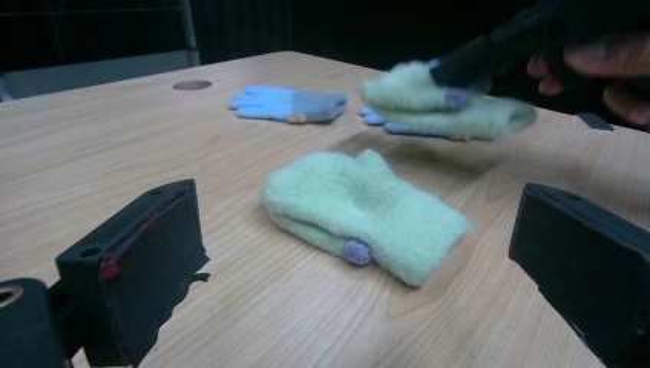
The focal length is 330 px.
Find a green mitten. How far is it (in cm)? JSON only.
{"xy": [338, 198], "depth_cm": 19.4}
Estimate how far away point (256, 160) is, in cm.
27.3
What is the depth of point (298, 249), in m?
0.19
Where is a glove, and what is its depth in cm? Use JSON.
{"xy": [281, 103], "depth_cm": 36.2}
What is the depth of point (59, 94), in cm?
40.3
